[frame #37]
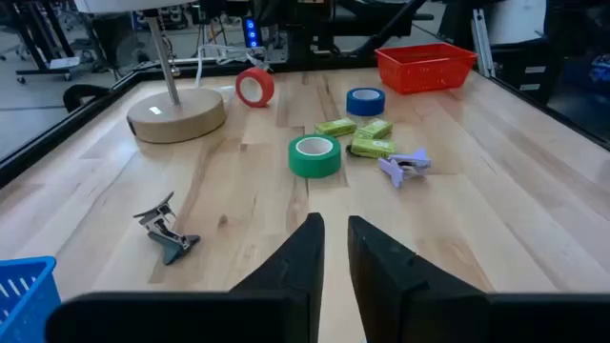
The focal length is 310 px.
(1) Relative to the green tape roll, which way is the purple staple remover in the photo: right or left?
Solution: Right.
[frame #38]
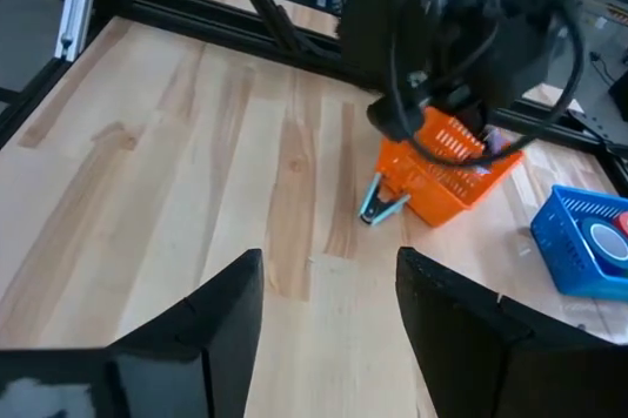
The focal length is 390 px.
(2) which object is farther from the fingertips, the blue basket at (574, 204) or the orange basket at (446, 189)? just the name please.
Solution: The blue basket.
